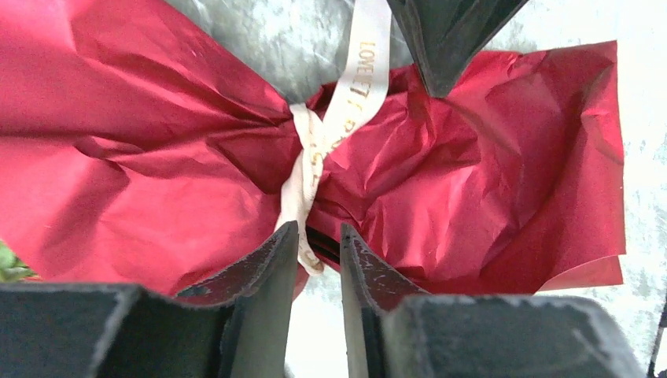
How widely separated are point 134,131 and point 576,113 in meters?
0.224

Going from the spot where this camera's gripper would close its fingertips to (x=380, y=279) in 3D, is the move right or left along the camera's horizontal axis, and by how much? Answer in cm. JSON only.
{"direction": "right", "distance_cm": 1.8}

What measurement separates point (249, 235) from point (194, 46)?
107 millimetres

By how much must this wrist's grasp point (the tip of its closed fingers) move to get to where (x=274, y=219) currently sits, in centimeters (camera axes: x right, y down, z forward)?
(-2.3, -0.3, 2.5)

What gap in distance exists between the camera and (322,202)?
0.178m

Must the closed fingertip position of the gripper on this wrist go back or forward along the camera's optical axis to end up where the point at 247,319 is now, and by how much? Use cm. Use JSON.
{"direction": "back", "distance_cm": 9.1}

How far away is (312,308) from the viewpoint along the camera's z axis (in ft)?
0.762

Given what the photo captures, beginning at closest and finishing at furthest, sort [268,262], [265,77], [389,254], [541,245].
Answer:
[268,262] → [541,245] → [389,254] → [265,77]

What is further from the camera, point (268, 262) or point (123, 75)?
point (123, 75)

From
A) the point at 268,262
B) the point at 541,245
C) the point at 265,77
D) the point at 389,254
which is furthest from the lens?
the point at 265,77

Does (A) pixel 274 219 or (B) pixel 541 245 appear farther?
(A) pixel 274 219

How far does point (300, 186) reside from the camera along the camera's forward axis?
0.166 meters

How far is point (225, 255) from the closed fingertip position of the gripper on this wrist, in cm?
5.5

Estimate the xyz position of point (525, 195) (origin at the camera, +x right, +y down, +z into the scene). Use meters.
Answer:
(0.094, 0.002, 0.165)

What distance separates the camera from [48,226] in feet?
0.525

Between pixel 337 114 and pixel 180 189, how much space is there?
8.8 centimetres

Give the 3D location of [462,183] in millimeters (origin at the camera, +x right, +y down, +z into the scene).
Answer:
(65, -4, 170)

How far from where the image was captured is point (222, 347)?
0.052m

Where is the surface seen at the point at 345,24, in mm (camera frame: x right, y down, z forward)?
(9, -111, 227)

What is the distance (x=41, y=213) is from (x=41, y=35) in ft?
0.308

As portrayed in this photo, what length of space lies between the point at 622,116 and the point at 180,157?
0.287 m

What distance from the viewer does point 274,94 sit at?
0.608ft

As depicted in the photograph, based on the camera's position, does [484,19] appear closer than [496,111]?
Yes

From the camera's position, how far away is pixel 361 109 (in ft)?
0.556

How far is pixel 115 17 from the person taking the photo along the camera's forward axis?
17.8cm

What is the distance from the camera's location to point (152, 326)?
0.034 meters

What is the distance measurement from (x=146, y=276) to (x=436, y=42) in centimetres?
18.5
